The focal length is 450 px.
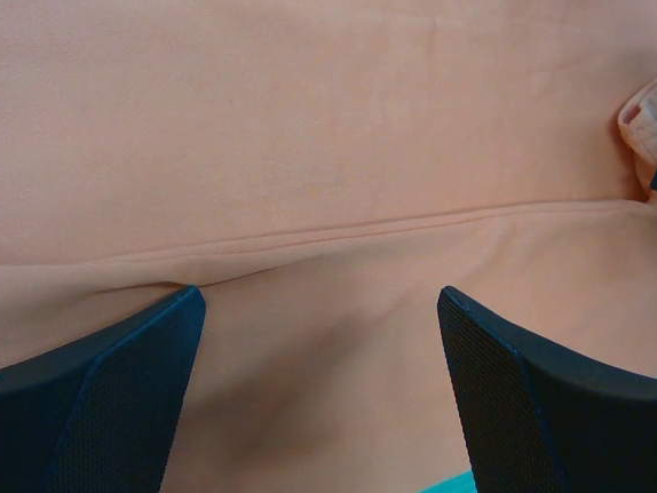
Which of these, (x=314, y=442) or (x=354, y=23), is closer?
(x=314, y=442)

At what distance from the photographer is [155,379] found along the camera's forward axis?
0.375 ft

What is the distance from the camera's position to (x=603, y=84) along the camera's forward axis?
10.35 inches

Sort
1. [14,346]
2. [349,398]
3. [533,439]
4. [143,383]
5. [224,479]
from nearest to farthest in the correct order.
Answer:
[533,439] < [143,383] < [14,346] < [224,479] < [349,398]

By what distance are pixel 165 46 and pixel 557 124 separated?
0.202 metres

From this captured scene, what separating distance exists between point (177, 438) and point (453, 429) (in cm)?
11.5

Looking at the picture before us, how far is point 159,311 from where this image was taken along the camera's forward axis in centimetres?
12.2

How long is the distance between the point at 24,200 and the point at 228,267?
0.065m

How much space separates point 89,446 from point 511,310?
185 millimetres

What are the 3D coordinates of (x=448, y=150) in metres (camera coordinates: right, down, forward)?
(0.056, -0.045, 0.207)

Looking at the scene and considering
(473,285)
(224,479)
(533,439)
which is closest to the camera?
(533,439)

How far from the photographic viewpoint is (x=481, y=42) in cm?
22.3

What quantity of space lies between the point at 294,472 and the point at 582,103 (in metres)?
0.245

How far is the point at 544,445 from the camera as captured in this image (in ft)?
0.248

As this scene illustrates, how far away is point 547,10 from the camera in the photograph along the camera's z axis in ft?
0.812

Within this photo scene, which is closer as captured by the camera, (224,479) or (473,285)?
(224,479)

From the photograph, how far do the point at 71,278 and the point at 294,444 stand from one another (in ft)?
0.313

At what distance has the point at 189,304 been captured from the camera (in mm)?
140

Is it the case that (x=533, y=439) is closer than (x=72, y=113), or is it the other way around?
(x=533, y=439)

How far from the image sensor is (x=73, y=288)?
0.458 feet

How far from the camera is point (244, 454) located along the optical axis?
6.17 inches

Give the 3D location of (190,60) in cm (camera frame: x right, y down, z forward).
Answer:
(-5.0, -6.8, 16.1)

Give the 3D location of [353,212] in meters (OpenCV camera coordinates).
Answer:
(0.010, -0.014, 0.183)
